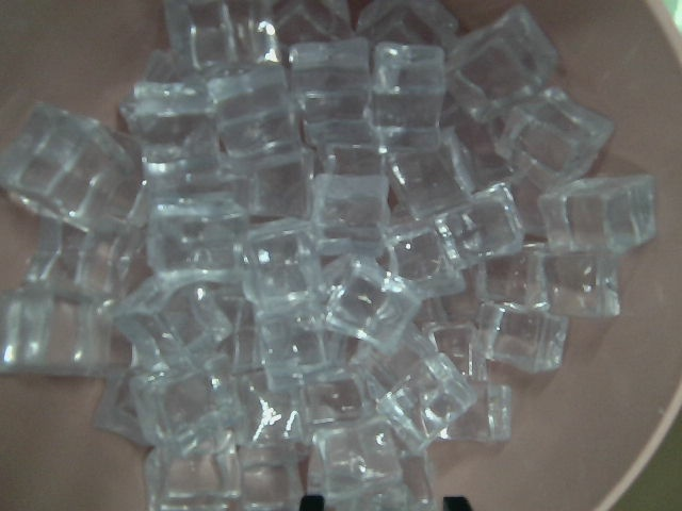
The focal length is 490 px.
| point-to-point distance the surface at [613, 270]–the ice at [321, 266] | 9.2 centimetres |
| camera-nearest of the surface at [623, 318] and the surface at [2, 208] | The surface at [2, 208] |
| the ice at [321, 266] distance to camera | 15.4 centimetres |
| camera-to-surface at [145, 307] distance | 13.7 centimetres |
